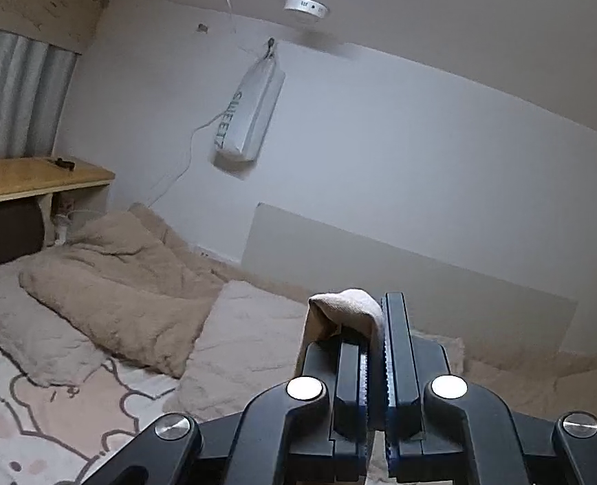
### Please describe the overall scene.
The photo shows the corner of a room with pale walls, where soft bedding in beige and off-white tones is spread over a surface with a cartoon print. A wooden shelf or tabletop stands at the left beside a grey curtain, and a bag with lettering hangs on the wall. In the foreground, a gripper is holding a piece of light-coloured fabric.

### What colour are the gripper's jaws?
The gripper's jaws are black.

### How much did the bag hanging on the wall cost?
The price of the hanging bag cannot be determined from the photo.

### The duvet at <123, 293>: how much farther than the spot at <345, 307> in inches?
34.7

